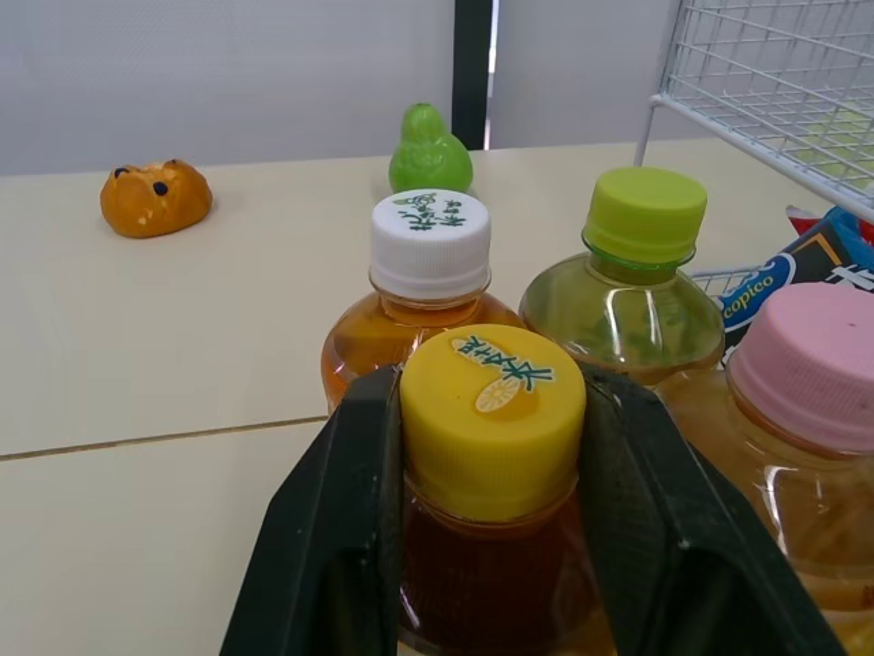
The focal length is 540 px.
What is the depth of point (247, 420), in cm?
27.1
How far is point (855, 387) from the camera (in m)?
0.087
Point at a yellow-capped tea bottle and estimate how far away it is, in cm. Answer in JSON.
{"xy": [492, 410], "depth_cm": 8.1}
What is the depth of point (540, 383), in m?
0.086
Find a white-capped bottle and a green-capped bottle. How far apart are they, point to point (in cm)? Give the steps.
White-capped bottle: pixel (430, 245), depth ≈ 12.0 cm
Green-capped bottle: pixel (643, 220), depth ≈ 13.7 cm
Difference in the image plane ≈ 5.5 cm
Depth difference = 13.7 - 12.0 = 1.7 cm
Straight-line distance = sqrt(difference in the image plane^2 + depth difference^2) = sqrt(5.5^2 + 1.7^2) = 5.8 cm
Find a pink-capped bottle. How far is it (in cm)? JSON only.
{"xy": [820, 361], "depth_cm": 9.0}
